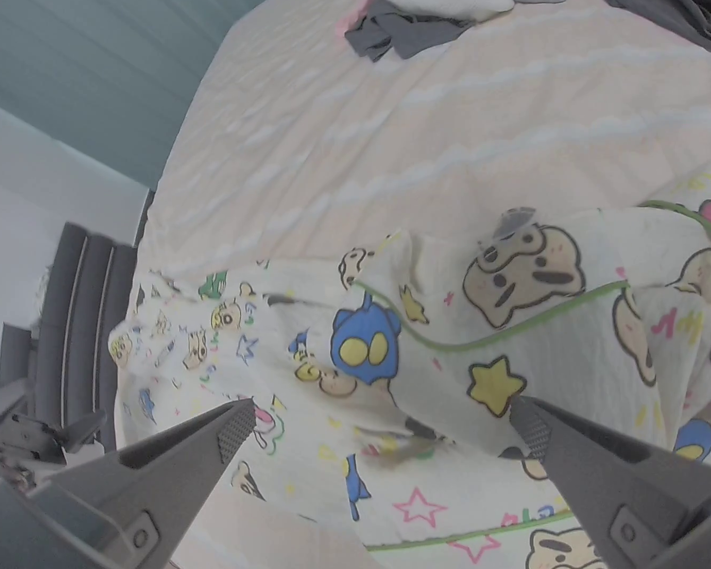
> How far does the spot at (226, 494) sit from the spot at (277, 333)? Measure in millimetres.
The segment joining the spot at (277, 333) and the spot at (226, 494) has a length of 166 millimetres.
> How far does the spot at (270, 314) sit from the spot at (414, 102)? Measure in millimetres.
The segment joining the spot at (414, 102) and the spot at (270, 314) has a length of 208 millimetres.
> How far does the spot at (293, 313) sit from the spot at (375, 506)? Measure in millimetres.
The segment joining the spot at (375, 506) and the spot at (293, 313) has a length of 122 millimetres.
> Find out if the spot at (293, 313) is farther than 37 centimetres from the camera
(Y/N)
N.
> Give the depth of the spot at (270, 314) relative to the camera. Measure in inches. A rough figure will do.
Relative to the camera, the spot at (270, 314) sits at a depth of 8 inches.
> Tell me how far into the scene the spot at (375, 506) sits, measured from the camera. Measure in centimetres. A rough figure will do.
The z-distance from the camera to the spot at (375, 506) is 11 centimetres.
